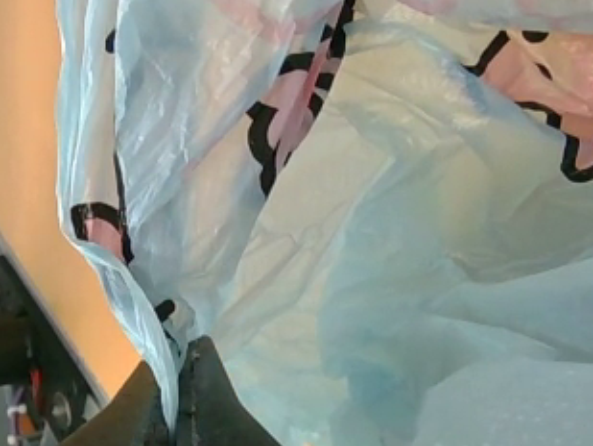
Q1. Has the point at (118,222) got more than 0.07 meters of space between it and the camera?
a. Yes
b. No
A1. a. Yes

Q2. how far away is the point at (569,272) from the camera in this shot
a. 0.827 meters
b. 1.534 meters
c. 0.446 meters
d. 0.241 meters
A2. d. 0.241 meters

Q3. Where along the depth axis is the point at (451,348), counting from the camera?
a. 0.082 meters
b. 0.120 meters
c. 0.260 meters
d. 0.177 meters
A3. c. 0.260 meters

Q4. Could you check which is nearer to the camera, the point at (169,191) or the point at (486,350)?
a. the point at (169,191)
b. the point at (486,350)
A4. a. the point at (169,191)

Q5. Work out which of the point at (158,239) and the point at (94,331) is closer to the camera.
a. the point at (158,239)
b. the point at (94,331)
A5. a. the point at (158,239)

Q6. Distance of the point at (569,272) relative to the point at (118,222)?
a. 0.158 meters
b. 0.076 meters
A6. a. 0.158 meters

